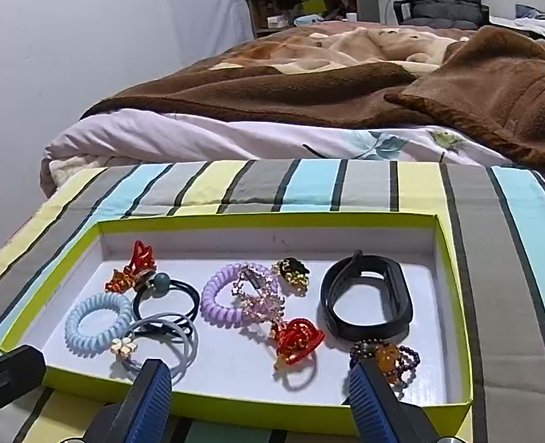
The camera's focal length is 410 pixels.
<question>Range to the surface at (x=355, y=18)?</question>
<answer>215.5 centimeters.</answer>
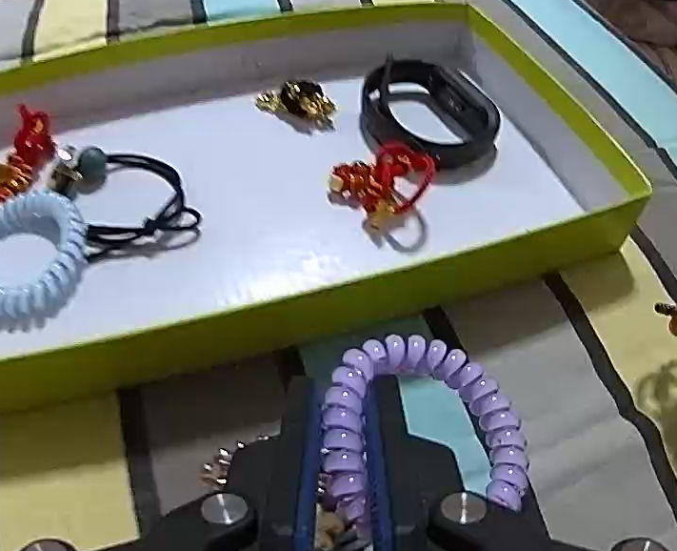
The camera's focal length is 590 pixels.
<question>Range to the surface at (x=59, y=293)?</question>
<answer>18.5 centimeters.</answer>
